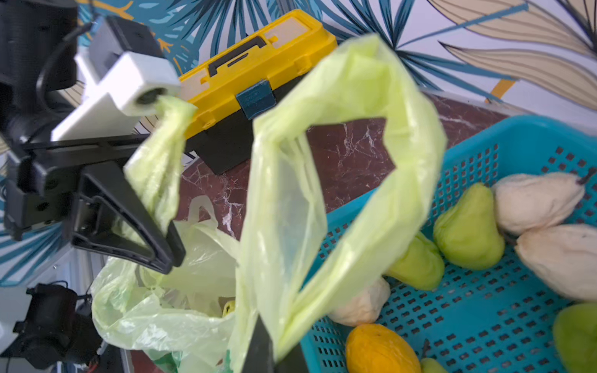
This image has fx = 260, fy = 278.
Question: From the camera's point of view, is pixel x=65, y=24 or the teal basket at x=507, y=322 farther away?
Answer: The teal basket at x=507, y=322

Question: From the camera's viewpoint, is pixel x=481, y=179 closer in than pixel x=78, y=143?
Answer: No

Question: Which one is less deep in the scene, pixel x=225, y=25 or pixel x=532, y=68?
Answer: Pixel x=532, y=68

Question: Looking at this photo, is pixel x=72, y=310 farther from the camera than pixel x=71, y=49?
Answer: Yes

Question: Estimate the true distance between pixel x=78, y=143 and the teal basket at x=507, y=322.
Answer: Approx. 443mm

